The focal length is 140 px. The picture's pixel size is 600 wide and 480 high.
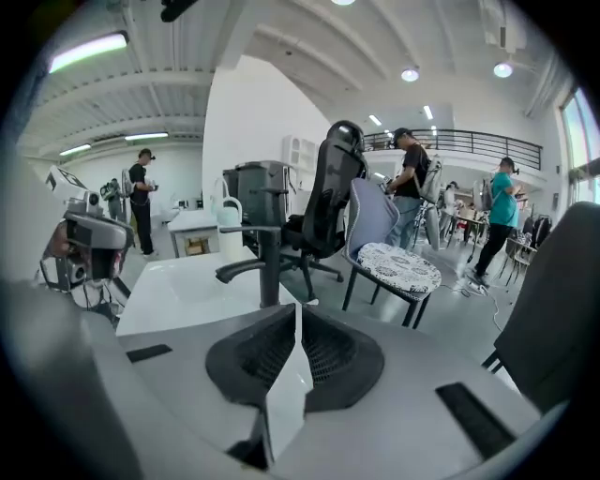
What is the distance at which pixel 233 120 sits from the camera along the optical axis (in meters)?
1.559

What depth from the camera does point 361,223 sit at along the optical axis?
2.104 feet

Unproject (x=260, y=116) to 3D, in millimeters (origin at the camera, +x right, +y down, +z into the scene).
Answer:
(-686, -2044, 1939)

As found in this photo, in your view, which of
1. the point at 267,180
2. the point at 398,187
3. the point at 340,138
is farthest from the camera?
the point at 267,180

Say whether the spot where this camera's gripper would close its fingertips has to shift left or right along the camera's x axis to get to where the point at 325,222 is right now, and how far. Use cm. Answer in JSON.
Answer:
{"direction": "right", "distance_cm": 16.1}

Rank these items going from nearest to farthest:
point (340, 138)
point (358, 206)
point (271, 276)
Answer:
1. point (271, 276)
2. point (358, 206)
3. point (340, 138)

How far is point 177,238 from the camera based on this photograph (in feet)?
2.892

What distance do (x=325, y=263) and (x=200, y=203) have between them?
7.845ft

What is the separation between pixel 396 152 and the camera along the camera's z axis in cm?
387.6

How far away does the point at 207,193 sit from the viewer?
148.2 centimetres

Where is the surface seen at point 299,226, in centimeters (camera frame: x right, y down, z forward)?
(-0.7, -7.3, 98.7)

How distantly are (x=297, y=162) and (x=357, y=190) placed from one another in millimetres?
2422

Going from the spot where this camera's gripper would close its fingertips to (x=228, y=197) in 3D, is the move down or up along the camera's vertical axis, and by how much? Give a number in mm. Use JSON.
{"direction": "up", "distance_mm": 190}

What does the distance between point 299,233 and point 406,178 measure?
0.974 m

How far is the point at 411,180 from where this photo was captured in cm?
93.7

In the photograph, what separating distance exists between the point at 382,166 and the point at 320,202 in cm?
519.7

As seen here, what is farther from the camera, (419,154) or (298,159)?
(298,159)

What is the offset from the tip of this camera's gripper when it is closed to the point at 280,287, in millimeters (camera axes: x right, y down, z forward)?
(-43, 76, 242)

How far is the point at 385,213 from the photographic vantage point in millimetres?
768

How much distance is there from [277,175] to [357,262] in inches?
50.00

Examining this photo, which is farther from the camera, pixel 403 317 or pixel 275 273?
pixel 403 317

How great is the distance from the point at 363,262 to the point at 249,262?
501mm

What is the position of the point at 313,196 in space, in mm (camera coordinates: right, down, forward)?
(72, -222, 761)

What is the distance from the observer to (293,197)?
1778mm

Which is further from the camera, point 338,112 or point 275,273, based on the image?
point 338,112

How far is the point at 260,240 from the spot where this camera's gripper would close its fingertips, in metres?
0.160

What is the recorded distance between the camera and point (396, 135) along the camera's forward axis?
3.490 ft
